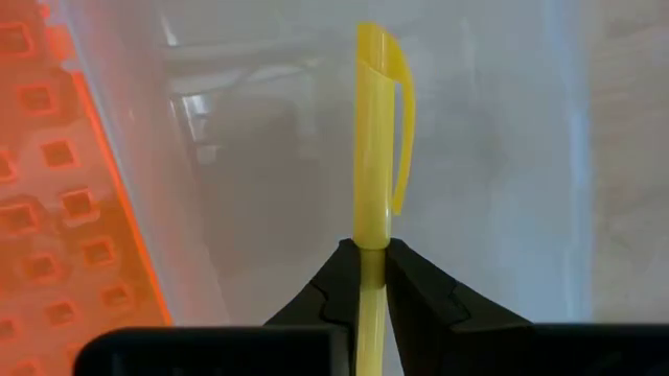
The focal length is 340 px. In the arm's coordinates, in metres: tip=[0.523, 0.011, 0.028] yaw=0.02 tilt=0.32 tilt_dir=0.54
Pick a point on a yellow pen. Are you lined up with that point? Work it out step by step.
Yellow pen: pixel (384, 69)
Where the gripper would land: (353, 236)
Error right in the picture ≈ 0.002 m
Error up in the picture ≈ 0.055 m
Picture right, in the arm's axes = (cos(yaw), sin(yaw)) = (cos(0.02), sin(0.02)) = (1.000, 0.020)
Picture up, in the arm's axes = (-sin(yaw), cos(yaw)) = (-0.020, 1.000)
Move = error right × picture right + error up × picture up = 0.002 × (1.000, 0.020) + 0.055 × (-0.020, 1.000) = (0.001, 0.055) m
New position = tip + move = (0.523, 0.011) + (0.001, 0.055) = (0.524, 0.066) m
Distance to move = √(0.001² + 0.055²) = 0.055 m
Lined up (within 0.02 m)? 0.055 ≥ 0.02, so no
